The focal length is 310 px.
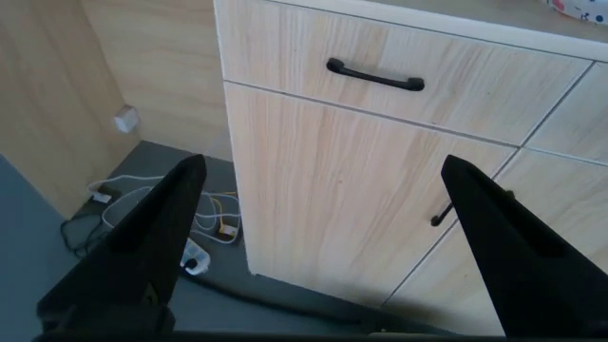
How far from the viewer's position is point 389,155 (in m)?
0.528

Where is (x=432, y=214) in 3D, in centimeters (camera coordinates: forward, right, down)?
(61.2, 25.1, 8.4)

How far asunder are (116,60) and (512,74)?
3.708 feet

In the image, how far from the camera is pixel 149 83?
107.8cm

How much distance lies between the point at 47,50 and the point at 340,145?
877 mm

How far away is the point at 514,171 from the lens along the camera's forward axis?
49.7 cm

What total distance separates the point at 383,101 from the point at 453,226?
32.8 centimetres

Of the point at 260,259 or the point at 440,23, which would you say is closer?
the point at 440,23

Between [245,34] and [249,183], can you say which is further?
[249,183]

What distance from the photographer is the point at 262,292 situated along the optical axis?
1.060 m

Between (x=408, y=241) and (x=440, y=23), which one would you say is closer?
(x=440, y=23)

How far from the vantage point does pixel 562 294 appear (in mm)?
70

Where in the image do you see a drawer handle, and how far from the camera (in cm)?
(374,75), 43.3 cm

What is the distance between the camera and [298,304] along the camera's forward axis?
105.1 centimetres

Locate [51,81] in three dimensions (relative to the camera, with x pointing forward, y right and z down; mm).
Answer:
(881, -727, -258)

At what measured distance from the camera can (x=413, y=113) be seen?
0.462 meters

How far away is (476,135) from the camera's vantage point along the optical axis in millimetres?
467

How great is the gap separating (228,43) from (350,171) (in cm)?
29.7
